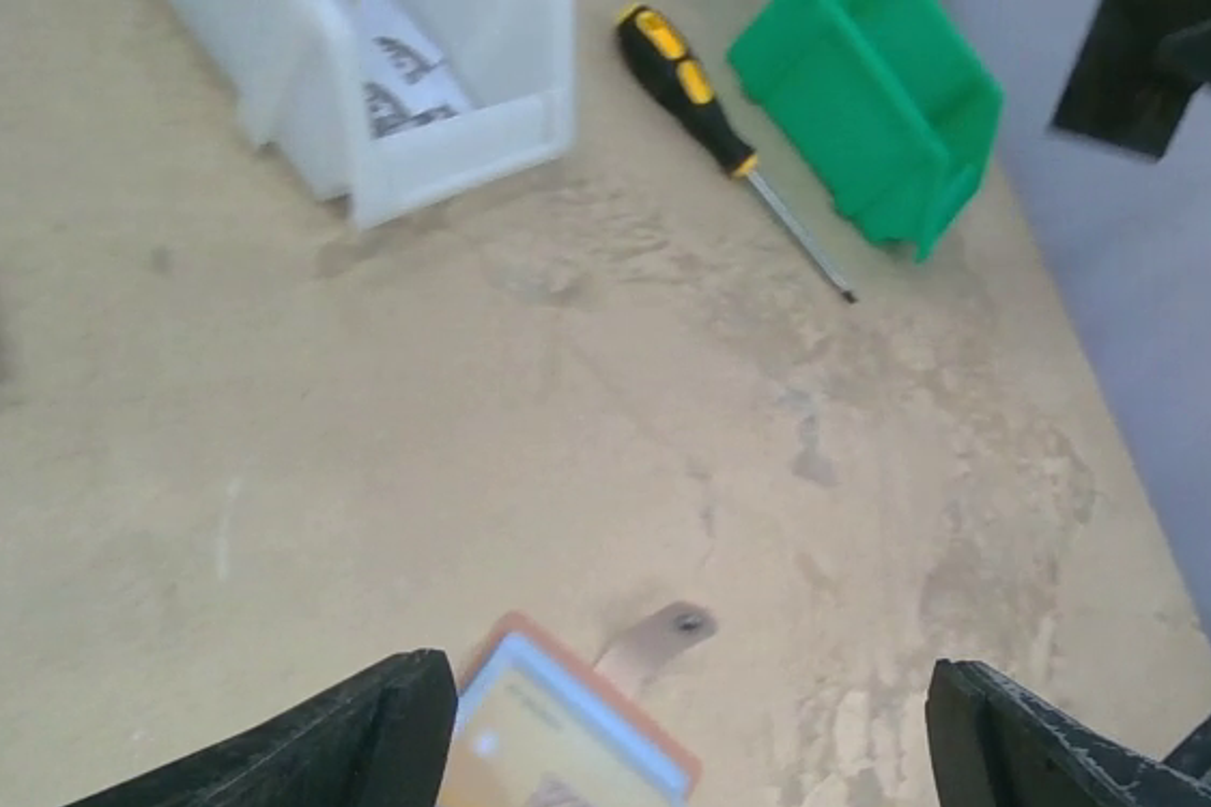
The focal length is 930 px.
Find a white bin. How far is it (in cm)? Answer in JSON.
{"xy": [295, 52], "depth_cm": 31.0}
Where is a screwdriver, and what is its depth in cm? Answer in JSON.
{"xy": [657, 52], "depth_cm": 48.4}
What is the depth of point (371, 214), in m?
0.338
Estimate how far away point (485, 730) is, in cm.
32.1
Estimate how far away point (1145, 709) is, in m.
0.621
